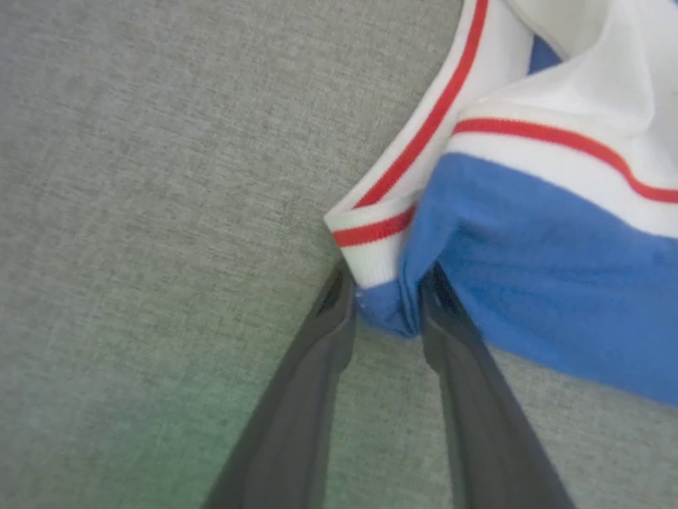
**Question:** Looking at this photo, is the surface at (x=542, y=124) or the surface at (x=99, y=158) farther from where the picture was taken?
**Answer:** surface at (x=99, y=158)

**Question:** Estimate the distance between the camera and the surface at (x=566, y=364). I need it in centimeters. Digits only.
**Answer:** 9.3

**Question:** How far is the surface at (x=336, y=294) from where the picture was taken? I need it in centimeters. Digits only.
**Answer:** 8.8

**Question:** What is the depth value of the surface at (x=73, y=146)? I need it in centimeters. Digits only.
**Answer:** 10.5

